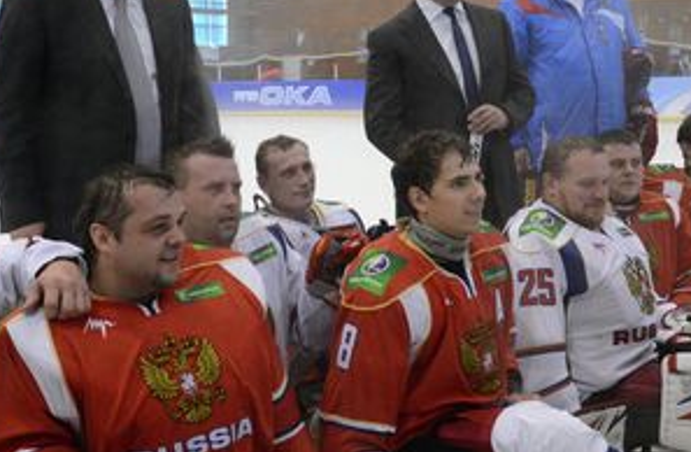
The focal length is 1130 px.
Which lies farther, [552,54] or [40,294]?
[552,54]

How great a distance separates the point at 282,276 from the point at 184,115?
0.51 metres

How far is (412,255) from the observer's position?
2.56m

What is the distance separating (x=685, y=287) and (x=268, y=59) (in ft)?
67.8

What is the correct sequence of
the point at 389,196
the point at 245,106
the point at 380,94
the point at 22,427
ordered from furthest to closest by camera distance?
the point at 245,106
the point at 389,196
the point at 380,94
the point at 22,427

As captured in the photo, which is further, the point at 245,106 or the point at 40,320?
the point at 245,106

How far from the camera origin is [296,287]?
9.96 feet

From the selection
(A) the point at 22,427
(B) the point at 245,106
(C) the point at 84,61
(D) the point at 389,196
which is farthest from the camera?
(B) the point at 245,106

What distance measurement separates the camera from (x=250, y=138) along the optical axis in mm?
15550

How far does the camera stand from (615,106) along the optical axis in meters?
4.17

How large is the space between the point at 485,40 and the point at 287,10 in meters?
27.1

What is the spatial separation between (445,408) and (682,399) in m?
0.71

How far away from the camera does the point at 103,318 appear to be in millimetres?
2064

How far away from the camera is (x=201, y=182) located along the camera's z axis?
2.77 metres

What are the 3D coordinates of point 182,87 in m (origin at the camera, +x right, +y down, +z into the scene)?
(-0.43, -0.37, 3.05)

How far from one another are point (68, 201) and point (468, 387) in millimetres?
1110

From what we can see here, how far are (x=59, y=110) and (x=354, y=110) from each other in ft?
54.6

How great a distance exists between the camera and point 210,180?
2776 mm

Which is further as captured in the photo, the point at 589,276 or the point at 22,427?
the point at 589,276

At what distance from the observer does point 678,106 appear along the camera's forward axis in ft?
53.0

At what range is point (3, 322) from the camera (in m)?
2.06

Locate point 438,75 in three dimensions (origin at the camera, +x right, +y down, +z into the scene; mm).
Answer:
(301, -482, 3644)

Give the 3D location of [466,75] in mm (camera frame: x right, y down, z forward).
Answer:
(397, -489, 3696)
